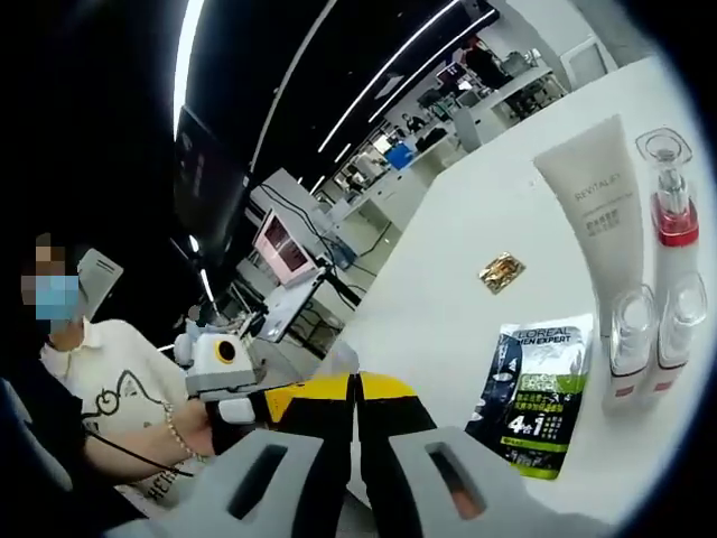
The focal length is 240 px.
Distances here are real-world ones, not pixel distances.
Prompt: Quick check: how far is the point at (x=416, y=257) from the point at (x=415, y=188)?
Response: Approx. 224.9 centimetres

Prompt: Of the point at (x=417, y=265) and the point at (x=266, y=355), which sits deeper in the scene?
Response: The point at (x=266, y=355)

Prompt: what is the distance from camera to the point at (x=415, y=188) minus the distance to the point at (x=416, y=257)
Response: Approx. 198.7 centimetres

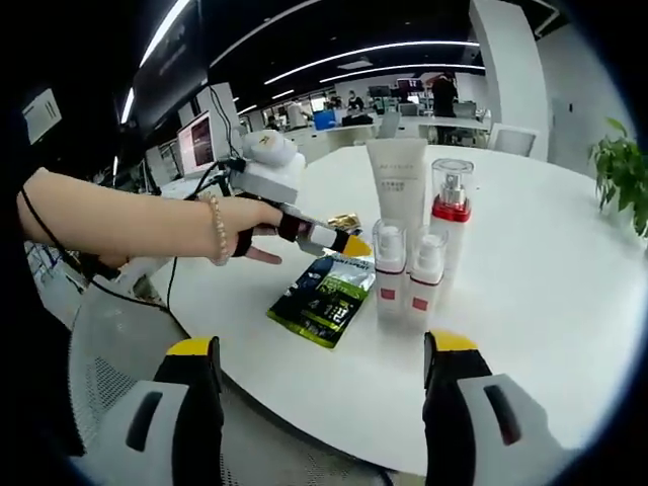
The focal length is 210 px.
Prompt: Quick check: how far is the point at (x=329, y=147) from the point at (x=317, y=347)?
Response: Approx. 274.4 centimetres

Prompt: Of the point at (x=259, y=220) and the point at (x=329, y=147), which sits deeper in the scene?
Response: The point at (x=329, y=147)

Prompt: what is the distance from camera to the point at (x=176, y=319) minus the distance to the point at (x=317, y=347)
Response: Approx. 8.1 centimetres

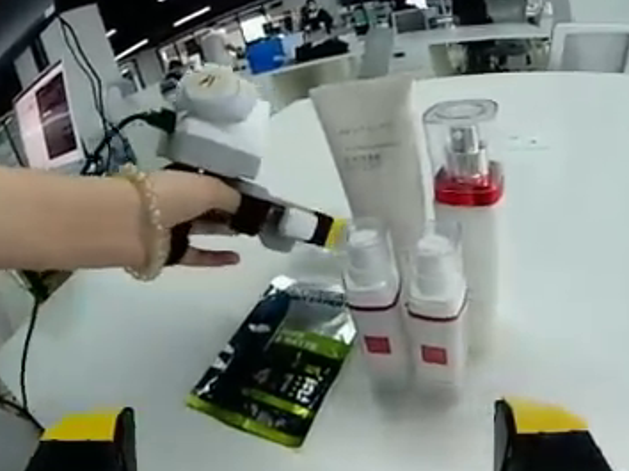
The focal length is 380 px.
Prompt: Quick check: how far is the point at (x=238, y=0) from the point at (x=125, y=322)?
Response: Approx. 606.6 centimetres

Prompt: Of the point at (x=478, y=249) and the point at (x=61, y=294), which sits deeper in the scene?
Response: The point at (x=61, y=294)

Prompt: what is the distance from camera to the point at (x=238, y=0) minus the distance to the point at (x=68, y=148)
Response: Approx. 436.3 centimetres

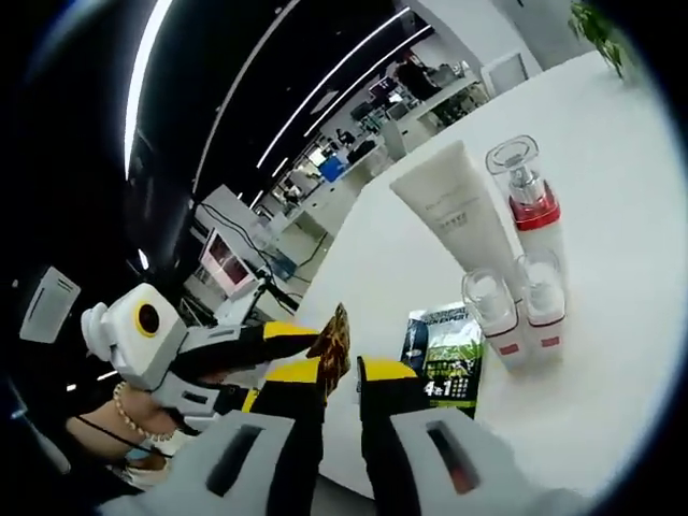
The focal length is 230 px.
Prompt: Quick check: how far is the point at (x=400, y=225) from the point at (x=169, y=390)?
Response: Approx. 55.7 centimetres

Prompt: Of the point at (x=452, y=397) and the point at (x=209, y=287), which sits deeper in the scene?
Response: The point at (x=209, y=287)

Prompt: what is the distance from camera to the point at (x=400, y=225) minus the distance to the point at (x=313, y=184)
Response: Approx. -410.4 centimetres

